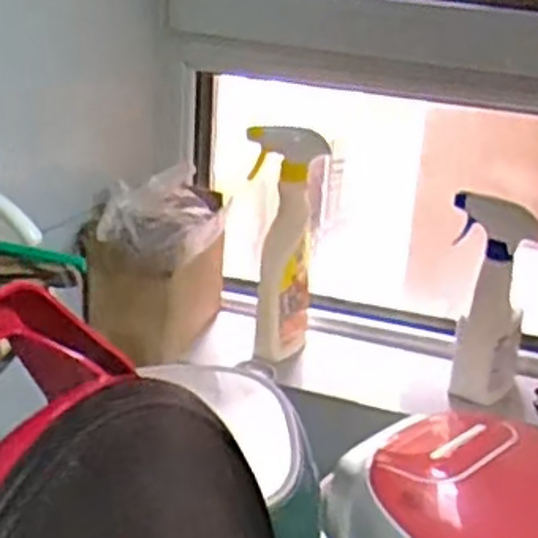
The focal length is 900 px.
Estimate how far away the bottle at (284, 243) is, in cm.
101.2
